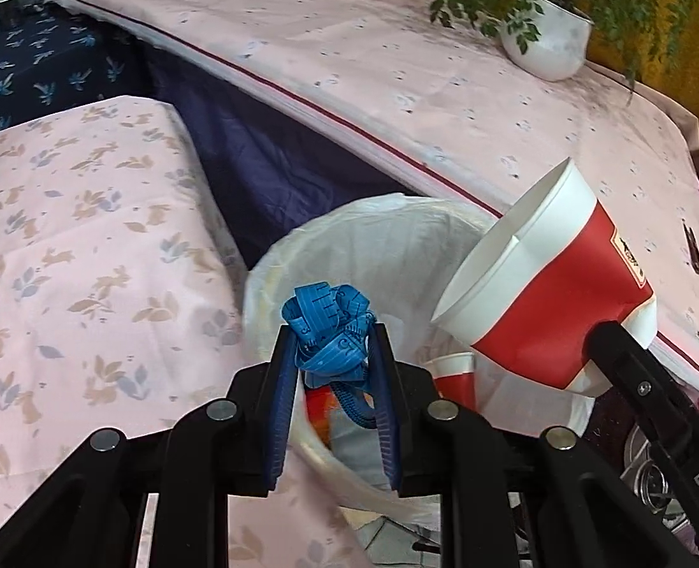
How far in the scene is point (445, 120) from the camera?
370mm

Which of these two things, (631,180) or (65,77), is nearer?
(631,180)

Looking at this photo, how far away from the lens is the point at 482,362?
371 mm

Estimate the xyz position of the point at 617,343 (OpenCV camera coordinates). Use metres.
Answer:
(0.105, 0.027, 0.128)

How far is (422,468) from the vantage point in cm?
7.2

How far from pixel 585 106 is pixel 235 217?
72.1 centimetres

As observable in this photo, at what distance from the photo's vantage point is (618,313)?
0.445ft

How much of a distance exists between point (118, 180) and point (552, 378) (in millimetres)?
339

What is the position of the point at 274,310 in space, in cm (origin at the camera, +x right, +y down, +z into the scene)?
(-4.6, 1.7, 24.1)

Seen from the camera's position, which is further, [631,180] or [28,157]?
[631,180]

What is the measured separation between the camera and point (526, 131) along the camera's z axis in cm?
40.7

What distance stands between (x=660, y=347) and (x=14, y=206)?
59.8cm

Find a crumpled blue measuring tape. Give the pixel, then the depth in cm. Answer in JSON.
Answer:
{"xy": [331, 324], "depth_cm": 12.1}

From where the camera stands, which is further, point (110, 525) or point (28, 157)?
point (28, 157)

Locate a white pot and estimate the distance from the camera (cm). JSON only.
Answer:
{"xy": [548, 37], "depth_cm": 47.1}

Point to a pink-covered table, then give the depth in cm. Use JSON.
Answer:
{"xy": [362, 62], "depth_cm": 42.2}

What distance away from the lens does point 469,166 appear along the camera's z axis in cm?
32.8

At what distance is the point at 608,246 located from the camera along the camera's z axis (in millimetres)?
130

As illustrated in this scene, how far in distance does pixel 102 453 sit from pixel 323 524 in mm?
161

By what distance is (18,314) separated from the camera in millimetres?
205

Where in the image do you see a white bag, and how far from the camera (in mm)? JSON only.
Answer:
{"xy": [395, 226], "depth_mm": 332}
